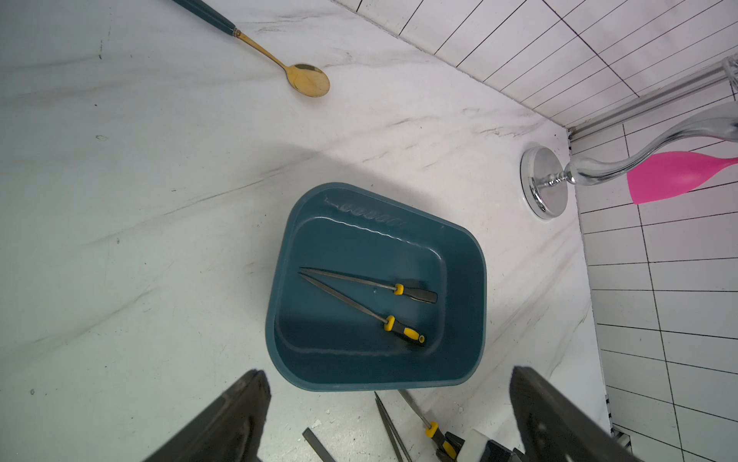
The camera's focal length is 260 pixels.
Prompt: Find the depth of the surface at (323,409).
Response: It's about 26.7 cm away.

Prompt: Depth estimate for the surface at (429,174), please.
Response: 39.7 cm or so.

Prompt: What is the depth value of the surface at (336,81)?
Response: Maybe 33.2 cm.

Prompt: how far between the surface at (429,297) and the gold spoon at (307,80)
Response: They're about 29.3 cm apart.

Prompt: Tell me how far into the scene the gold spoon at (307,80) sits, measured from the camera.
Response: Approximately 30.2 cm.

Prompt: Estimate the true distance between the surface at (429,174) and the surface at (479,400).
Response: ~32.5 cm

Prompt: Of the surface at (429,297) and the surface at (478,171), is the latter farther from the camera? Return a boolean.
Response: true

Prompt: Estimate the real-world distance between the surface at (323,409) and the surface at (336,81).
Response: That's roughly 35.8 cm.

